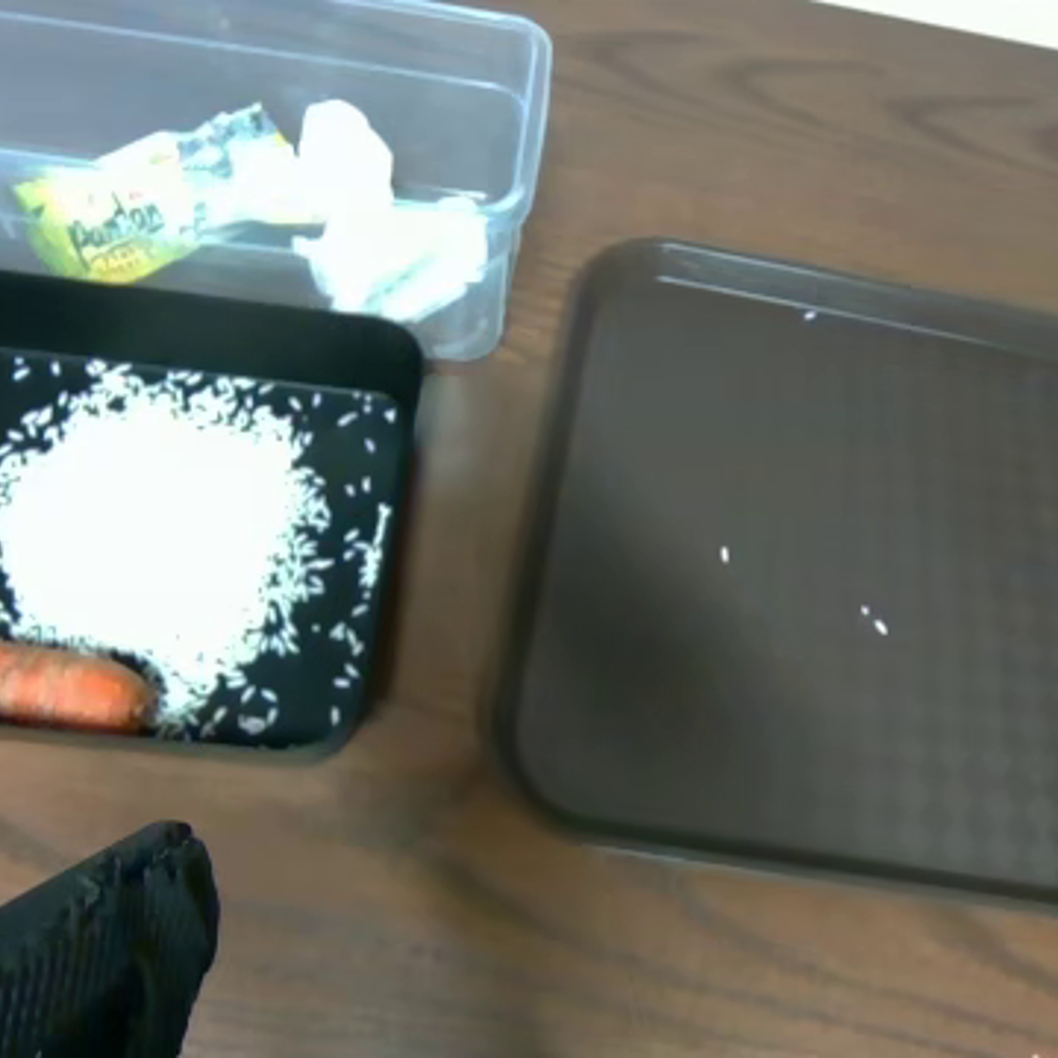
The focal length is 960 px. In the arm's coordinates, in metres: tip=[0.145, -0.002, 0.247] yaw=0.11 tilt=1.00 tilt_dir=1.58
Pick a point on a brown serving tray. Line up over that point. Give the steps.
Brown serving tray: pixel (965, 592)
Where the gripper would land: (509, 1024)
Error right in the picture ≈ 0.185 m
Error up in the picture ≈ 0.173 m
Picture right, in the arm's axes = (cos(yaw), sin(yaw)) = (cos(0.11), sin(0.11)) = (0.994, 0.110)
Picture up, in the arm's axes = (-sin(yaw), cos(yaw)) = (-0.110, 0.994)
Move = error right * picture right + error up * picture up = 0.185 * (0.994, 0.110) + 0.173 * (-0.110, 0.994) = (0.165, 0.192) m
Goal = tip + move = (0.145, -0.002) + (0.165, 0.192) = (0.310, 0.190) m
Distance to move = sqrt(0.165^2 + 0.192^2) = 0.253 m
Lined up already (within 0.02 m)? 0.253 >= 0.02, so no
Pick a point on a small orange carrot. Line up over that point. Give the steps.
Small orange carrot: pixel (13, 680)
Where the gripper would land: (509, 1024)
Error right in the picture ≈ -0.180 m
Error up in the picture ≈ 0.100 m
Picture right, in the arm's axes = (cos(yaw), sin(yaw)) = (cos(0.11), sin(0.11)) = (0.994, 0.110)
Picture up, in the arm's axes = (-sin(yaw), cos(yaw)) = (-0.110, 0.994)
Move = error right * picture right + error up * picture up = -0.180 * (0.994, 0.110) + 0.100 * (-0.110, 0.994) = (-0.190, 0.080) m
Goal = tip + move = (0.145, -0.002) + (-0.190, 0.080) = (-0.045, 0.078) m
Distance to move = sqrt((-0.190)^2 + 0.080^2) = 0.206 m
Lined up already (within 0.02 m)? 0.206 >= 0.02, so no
